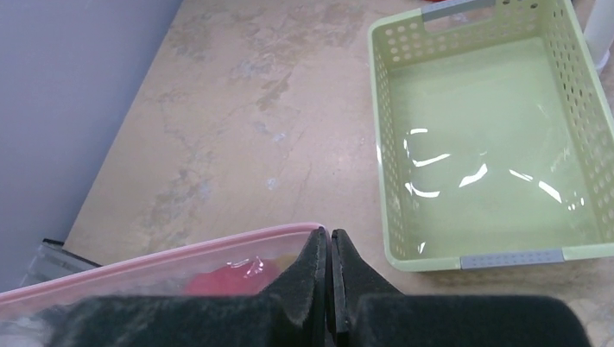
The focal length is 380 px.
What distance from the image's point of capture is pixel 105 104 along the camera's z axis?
2.259 ft

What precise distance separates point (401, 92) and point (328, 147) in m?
0.120

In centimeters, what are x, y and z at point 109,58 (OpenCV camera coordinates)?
(-34.4, -20.1, 68.1)

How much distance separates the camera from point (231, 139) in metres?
0.574

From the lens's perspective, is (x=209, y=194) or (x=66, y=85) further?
(x=66, y=85)

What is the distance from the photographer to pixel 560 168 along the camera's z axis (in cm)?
37.9

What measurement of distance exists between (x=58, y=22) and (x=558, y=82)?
706mm

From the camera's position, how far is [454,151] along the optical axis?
0.432 metres

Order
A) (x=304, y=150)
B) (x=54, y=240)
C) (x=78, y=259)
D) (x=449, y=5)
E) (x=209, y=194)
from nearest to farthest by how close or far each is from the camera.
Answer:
1. (x=449, y=5)
2. (x=304, y=150)
3. (x=209, y=194)
4. (x=78, y=259)
5. (x=54, y=240)

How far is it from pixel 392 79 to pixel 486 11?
13.7 centimetres

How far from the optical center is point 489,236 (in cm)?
38.5

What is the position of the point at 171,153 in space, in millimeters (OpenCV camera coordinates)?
(-214, -32, 612)

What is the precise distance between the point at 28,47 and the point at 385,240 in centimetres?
58.8

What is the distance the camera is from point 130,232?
0.586 m

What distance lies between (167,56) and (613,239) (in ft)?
2.342

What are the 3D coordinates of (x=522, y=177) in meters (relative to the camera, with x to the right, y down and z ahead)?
(0.235, 0.004, 0.391)

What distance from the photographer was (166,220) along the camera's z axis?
0.566 meters

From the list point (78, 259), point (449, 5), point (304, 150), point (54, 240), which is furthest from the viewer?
point (54, 240)

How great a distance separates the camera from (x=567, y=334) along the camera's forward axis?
0.030 metres

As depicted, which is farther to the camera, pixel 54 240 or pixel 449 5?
pixel 54 240

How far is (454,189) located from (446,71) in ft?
0.528

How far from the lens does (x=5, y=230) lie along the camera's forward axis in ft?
1.946

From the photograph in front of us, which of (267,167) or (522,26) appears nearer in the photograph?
(522,26)
